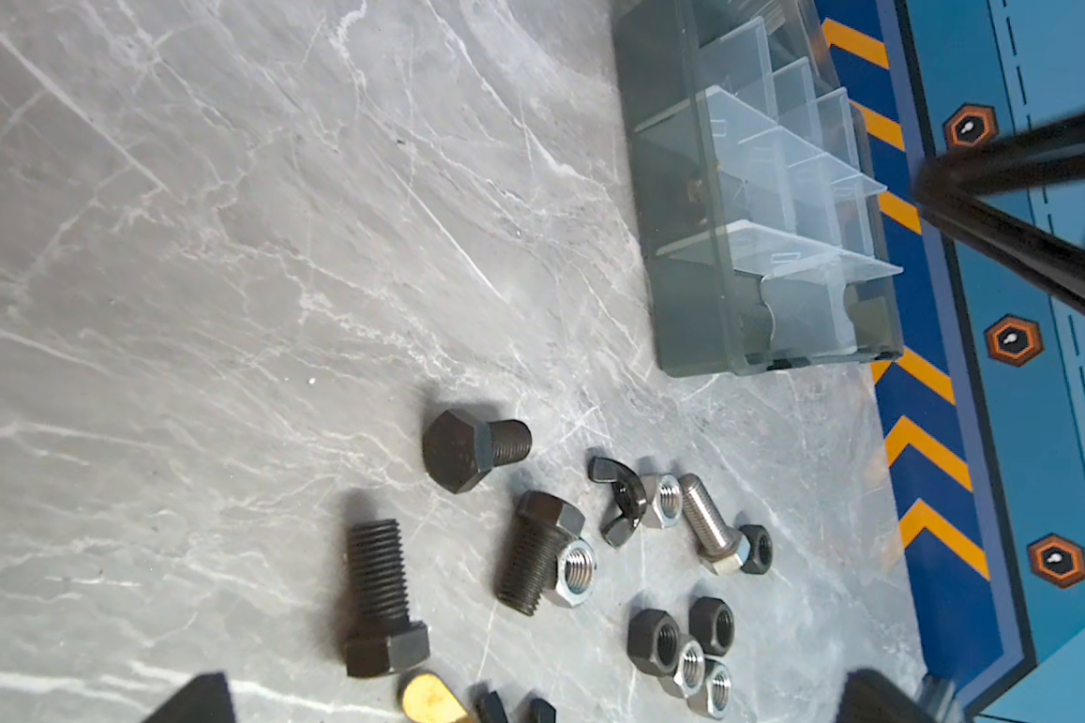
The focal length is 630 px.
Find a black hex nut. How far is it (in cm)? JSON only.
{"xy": [707, 620], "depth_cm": 31.8}
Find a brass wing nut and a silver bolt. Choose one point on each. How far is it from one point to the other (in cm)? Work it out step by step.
Brass wing nut: pixel (432, 705), depth ≈ 20.1 cm
Silver bolt: pixel (720, 541), depth ≈ 33.1 cm
Offset in the image plane ≈ 13.0 cm
Depth offset = 33.1 - 20.1 = 13.0 cm
Straight-line distance = √(offset in the image plane² + depth offset²) = √(13.0² + 13.0²) = 18.4 cm
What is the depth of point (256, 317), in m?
0.186
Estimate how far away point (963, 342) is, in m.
0.634
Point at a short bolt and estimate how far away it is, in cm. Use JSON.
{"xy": [388, 643], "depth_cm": 17.6}
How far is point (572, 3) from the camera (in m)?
0.331
